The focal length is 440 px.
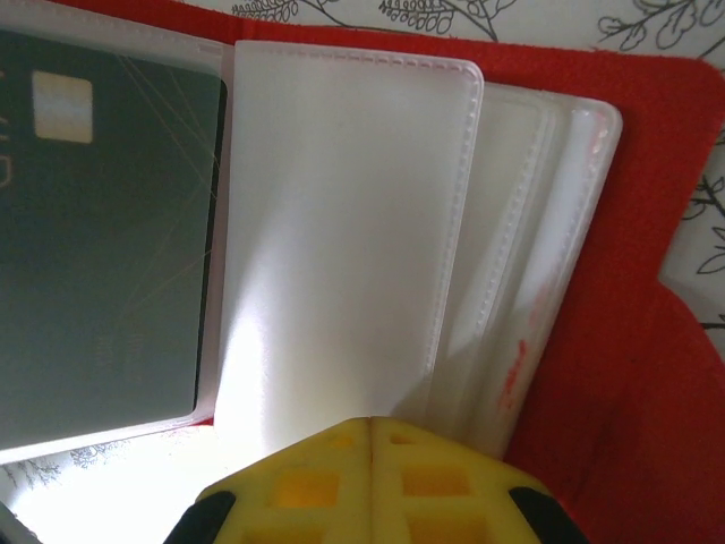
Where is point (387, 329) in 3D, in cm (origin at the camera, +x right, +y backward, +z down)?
(0.4, -8.5, 1.1)

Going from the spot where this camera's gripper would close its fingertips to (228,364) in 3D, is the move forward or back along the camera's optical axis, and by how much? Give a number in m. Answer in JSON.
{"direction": "forward", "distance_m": 0.023}

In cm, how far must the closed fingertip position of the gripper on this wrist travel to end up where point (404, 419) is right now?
1.0

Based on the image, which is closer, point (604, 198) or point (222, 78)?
point (604, 198)

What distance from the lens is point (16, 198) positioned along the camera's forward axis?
78 millimetres

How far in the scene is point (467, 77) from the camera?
6.8 centimetres

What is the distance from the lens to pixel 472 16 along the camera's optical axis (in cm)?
7.4

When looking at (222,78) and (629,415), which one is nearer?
(629,415)

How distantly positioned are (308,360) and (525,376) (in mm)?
46

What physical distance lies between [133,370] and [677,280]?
111mm

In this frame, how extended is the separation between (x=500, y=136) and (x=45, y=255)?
0.280ft

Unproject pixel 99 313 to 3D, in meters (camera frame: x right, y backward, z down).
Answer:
(-0.057, -0.094, 0.009)

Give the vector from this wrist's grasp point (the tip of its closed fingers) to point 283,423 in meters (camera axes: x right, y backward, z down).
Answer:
(-0.021, -0.014, 0.001)

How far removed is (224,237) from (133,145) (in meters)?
0.03

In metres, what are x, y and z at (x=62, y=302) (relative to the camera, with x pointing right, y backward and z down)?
(-0.061, -0.089, 0.006)

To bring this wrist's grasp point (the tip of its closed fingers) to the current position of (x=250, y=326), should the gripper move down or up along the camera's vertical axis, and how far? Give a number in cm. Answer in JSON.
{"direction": "up", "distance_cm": 2.2}

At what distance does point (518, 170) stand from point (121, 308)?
86 mm

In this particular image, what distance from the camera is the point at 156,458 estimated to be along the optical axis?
15.7 centimetres

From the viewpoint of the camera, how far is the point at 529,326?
72mm

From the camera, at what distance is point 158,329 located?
104 millimetres

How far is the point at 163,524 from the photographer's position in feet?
0.54

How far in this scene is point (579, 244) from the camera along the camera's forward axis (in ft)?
0.22

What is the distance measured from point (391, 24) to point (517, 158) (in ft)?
0.12

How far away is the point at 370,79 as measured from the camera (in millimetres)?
75

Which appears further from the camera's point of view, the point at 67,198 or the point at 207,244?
the point at 207,244
